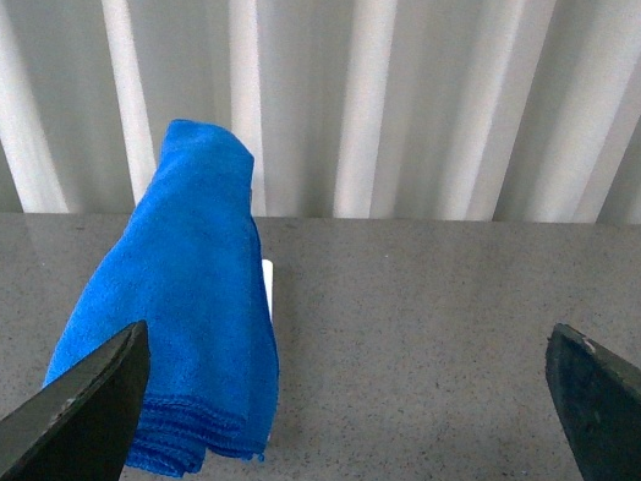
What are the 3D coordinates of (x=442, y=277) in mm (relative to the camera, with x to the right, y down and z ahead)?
(148, 45, 602)

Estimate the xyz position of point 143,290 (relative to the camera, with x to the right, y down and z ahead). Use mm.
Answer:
(-99, 28, 269)

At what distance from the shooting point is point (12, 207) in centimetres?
71.7

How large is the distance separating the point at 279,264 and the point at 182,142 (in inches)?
8.55

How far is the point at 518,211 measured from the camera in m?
0.766

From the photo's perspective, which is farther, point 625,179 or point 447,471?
point 625,179

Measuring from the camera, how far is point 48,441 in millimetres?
66

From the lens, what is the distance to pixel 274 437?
0.391 m

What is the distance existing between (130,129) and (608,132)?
2.056 feet

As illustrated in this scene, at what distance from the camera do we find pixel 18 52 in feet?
1.827

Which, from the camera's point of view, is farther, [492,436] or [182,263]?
[492,436]

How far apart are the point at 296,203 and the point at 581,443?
637 mm

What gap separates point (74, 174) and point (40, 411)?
683mm

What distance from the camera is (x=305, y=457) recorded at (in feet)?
1.241

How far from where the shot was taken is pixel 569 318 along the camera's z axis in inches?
21.59

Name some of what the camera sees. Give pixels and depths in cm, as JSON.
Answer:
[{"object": "towel", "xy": [182, 306], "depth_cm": 26.9}]

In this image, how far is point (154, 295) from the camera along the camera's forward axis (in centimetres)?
26.8

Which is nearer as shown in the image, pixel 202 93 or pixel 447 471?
pixel 447 471
